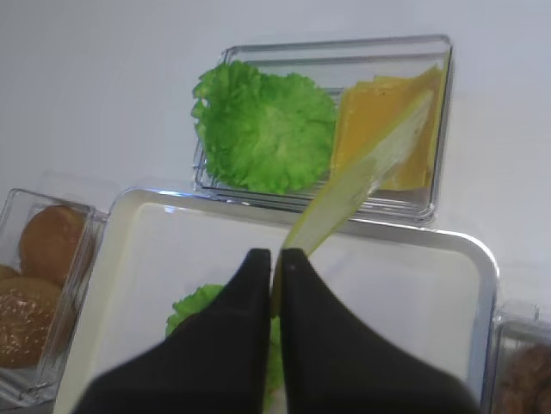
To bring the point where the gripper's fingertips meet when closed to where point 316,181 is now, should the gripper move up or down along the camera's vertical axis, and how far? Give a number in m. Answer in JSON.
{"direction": "up", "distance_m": 0.036}

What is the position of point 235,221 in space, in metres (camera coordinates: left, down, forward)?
(0.041, 0.026, 0.408)

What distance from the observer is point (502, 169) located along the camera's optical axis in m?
0.325

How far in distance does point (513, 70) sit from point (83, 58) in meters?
0.511

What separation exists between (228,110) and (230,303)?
0.296 metres

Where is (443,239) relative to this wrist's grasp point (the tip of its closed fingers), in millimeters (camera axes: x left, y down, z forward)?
(-123, 8, 190)

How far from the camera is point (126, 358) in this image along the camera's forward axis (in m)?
0.418

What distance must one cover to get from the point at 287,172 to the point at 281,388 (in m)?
0.179

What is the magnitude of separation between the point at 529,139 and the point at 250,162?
0.223 metres

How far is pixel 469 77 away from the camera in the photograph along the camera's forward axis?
1.161 feet

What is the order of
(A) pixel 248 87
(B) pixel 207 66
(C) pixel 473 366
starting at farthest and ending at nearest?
(B) pixel 207 66, (A) pixel 248 87, (C) pixel 473 366

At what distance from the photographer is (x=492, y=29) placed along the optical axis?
0.357 meters

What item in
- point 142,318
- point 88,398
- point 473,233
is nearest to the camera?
point 88,398

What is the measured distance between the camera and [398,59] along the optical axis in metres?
0.336

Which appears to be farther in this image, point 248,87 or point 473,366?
point 248,87

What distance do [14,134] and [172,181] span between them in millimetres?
294

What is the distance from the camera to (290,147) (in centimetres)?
36.8

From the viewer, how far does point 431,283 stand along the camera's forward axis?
32.3 centimetres

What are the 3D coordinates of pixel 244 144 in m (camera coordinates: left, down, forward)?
(0.030, -0.044, 0.377)

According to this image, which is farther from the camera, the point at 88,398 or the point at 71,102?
the point at 71,102

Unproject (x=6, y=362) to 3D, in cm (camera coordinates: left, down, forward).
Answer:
(26.8, 16.6, 41.7)

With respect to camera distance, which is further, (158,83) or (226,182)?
(158,83)

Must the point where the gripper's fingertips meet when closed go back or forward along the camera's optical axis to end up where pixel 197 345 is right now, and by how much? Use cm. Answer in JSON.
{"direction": "back", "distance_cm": 5.4}

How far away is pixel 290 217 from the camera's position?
1.219 ft

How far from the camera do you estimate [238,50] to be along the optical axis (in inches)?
14.91

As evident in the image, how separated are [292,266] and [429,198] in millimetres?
221

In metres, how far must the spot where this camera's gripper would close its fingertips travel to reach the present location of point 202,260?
0.301
